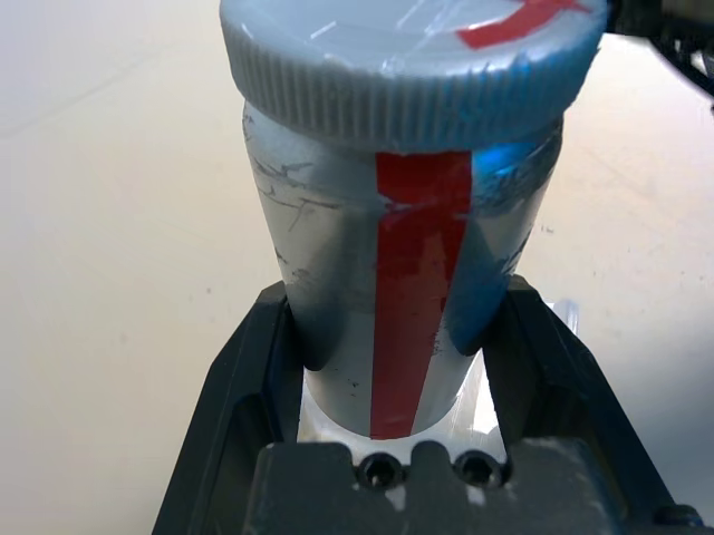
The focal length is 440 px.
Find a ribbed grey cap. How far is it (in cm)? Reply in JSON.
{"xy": [412, 55], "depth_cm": 5.4}
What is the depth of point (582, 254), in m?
0.284
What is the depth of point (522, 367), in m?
0.089
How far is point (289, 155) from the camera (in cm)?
6.6
